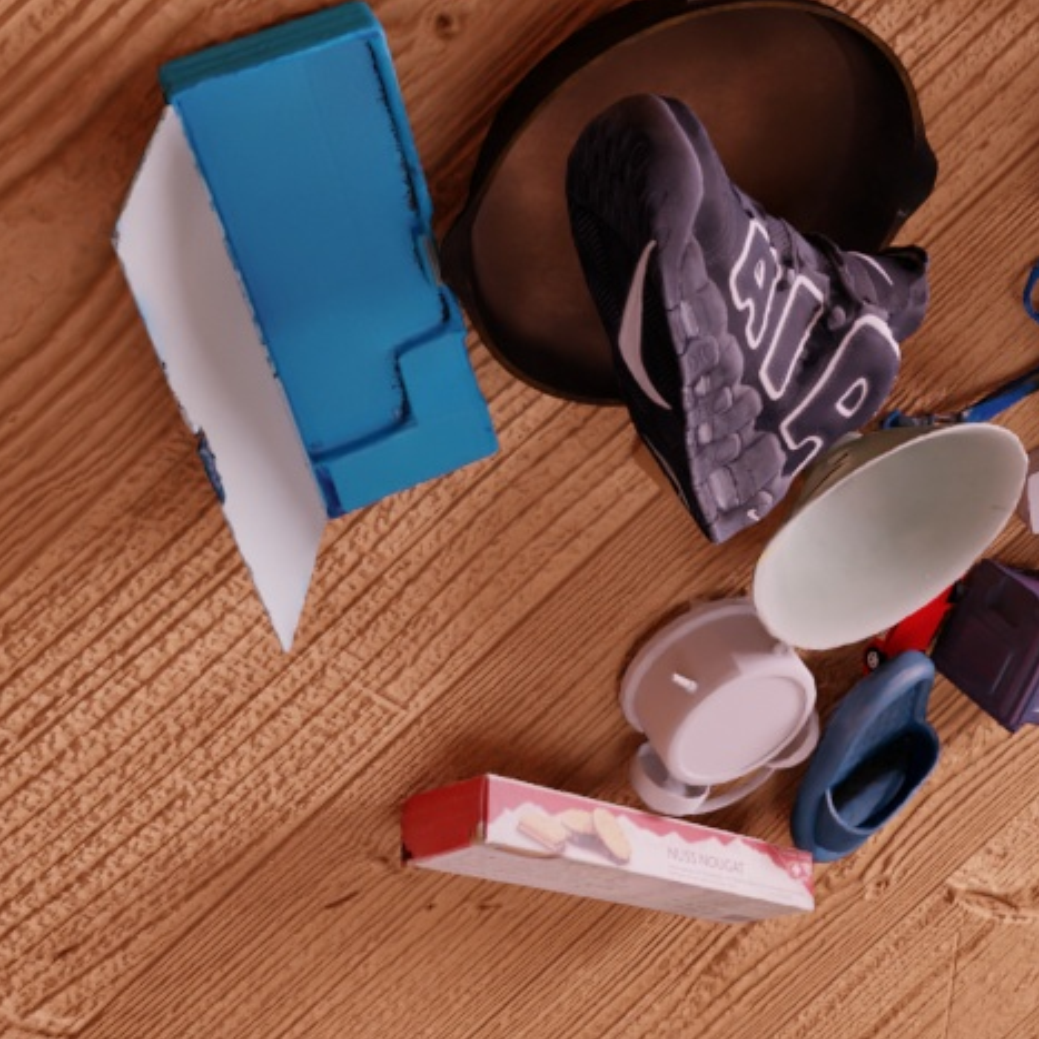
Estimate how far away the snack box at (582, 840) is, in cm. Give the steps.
Edges: (402, 811), (814, 886)
Real size across the view ≈ 24.4 cm
Size in the image = √((814 - 402)² + (886 - 811)²) = 419 px
Focal length ≈ 2040 px
Distance = focal length × real size / size in the image = 2040 × 24.4 / 419 = 118.8 cm
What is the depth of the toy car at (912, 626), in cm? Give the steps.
Edges: (866, 668), (951, 607)
Real size across the view ≈ 6.4 cm
Size in the image = √((951 - 866)² + (668 - 607)²) = 105 px
Distance = focal length × real size / size in the image = 2040 × 6.4 / 105 = 124.3 cm
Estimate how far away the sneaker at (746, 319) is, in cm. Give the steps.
Edges: (565, 180), (896, 381)
Real size across the view ≈ 17.3 cm
Size in the image = √((896 - 565)² + (381 - 180)²) = 387 px
Distance = focal length × real size / size in the image = 2040 × 17.3 / 387 = 91.2 cm
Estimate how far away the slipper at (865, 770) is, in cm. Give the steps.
Edges: (935, 668), (795, 845)
Real size across the view ≈ 14.0 cm
Size in the image = √((935 - 795)² + (845 - 668)²) = 226 px
Distance = focal length × real size / size in the image = 2040 × 14.0 / 226 = 126.4 cm
